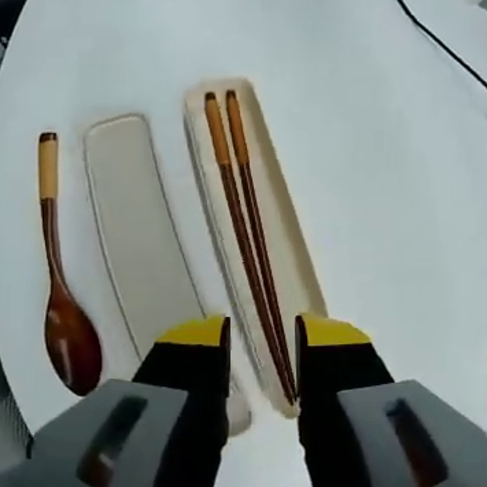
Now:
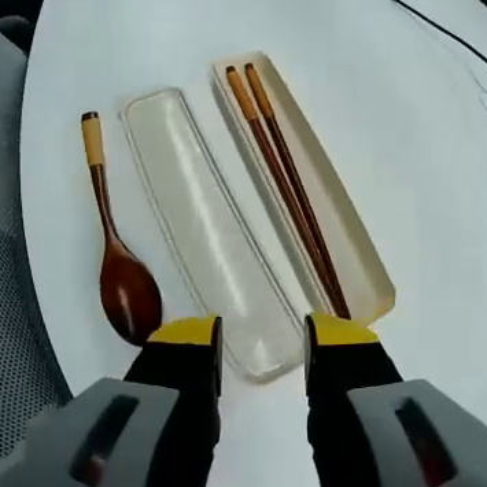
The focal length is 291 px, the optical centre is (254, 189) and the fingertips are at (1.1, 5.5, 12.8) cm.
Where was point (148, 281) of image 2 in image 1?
[89, 332]
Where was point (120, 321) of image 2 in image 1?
[60, 368]
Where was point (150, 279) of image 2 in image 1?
[91, 329]
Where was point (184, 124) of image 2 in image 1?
[145, 159]
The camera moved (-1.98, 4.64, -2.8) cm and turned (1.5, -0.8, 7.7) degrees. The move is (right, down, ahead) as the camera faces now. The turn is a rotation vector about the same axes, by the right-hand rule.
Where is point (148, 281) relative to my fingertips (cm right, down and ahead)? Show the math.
Match in image 1: (89, 332)
Lens distortion: too large to triangulate
Estimated depth: about 16.8 cm
Right of the camera: about -6.7 cm
Down from the camera: about 5.8 cm
From the fingertips = (right, down, depth) - fingertips = (-6.7, 5.8, 16.8) - (1.1, 5.5, 12.8) = (-7.8, 0.3, 4.0) cm
Would the fingertips close on that exact spot? no
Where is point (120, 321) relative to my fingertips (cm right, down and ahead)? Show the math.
Match in image 1: (60, 368)
Lens distortion: too large to triangulate
Estimated depth: about 15.0 cm
Right of the camera: about -8.2 cm
Down from the camera: about 8.1 cm
From the fingertips = (right, down, depth) - fingertips = (-8.2, 8.1, 15.0) - (1.1, 5.5, 12.8) = (-9.3, 2.6, 2.2) cm
Would the fingertips close on that exact spot? no
